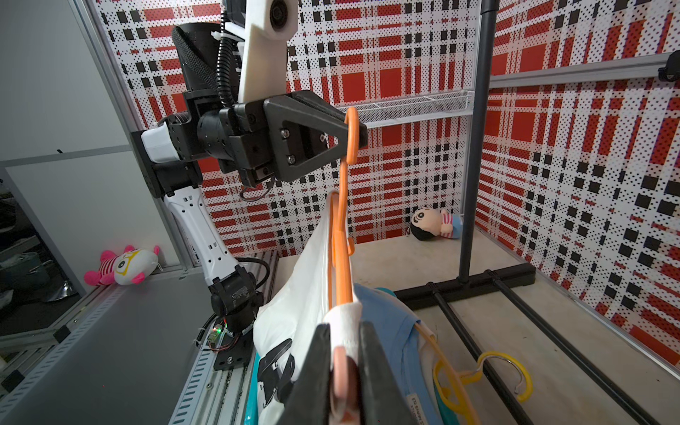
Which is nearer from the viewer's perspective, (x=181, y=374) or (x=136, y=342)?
(x=181, y=374)

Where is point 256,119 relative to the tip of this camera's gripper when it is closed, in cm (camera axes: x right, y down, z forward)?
(-7.1, -11.9, 10.0)

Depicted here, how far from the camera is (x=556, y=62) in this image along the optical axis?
1.746 feet

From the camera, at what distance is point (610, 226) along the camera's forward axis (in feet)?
1.63

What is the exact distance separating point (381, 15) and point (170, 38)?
555 millimetres

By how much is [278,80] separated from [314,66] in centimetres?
53.0

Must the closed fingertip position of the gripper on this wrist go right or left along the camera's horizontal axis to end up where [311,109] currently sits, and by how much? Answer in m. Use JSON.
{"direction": "left", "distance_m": 0.026}

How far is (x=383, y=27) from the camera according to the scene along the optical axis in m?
0.67

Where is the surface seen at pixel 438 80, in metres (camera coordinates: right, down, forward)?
(0.300, -0.376, 0.745)

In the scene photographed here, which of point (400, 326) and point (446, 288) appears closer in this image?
point (400, 326)

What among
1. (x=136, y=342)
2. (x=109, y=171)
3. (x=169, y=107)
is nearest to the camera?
(x=136, y=342)

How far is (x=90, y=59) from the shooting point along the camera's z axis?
587 mm

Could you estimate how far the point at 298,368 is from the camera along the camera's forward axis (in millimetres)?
250

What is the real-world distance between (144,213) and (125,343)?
360 millimetres

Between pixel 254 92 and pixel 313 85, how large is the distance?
54.3cm

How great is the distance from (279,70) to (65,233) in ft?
3.25

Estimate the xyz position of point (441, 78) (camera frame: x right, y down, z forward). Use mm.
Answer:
(309, -381, 745)

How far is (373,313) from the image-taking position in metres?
0.41

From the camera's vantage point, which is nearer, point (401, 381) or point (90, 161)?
point (401, 381)

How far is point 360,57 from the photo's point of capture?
68.6cm

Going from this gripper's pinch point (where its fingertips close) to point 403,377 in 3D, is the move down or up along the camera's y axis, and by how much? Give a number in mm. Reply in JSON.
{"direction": "down", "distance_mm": 164}

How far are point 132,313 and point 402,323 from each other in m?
0.76

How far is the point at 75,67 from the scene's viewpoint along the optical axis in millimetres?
589

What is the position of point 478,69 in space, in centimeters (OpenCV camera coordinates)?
(23.9, -22.8, 41.8)

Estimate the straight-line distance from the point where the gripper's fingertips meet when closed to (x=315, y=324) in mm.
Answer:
152

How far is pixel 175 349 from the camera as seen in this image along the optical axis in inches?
21.67

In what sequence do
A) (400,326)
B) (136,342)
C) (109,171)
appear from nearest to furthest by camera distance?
(400,326), (136,342), (109,171)
